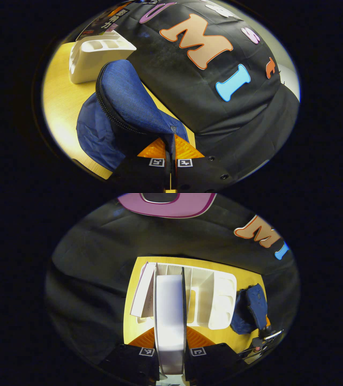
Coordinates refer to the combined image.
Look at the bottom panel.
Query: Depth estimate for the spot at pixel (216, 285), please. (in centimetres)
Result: That's 27.8 cm.
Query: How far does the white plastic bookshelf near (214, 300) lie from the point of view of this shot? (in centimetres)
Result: That's 27.3 cm.
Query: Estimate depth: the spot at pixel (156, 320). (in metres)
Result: Roughly 0.100 m.
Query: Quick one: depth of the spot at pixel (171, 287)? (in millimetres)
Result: It's 111 mm away.
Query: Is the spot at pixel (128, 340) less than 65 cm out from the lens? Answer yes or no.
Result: yes
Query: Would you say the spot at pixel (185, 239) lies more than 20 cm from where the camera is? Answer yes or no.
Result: yes
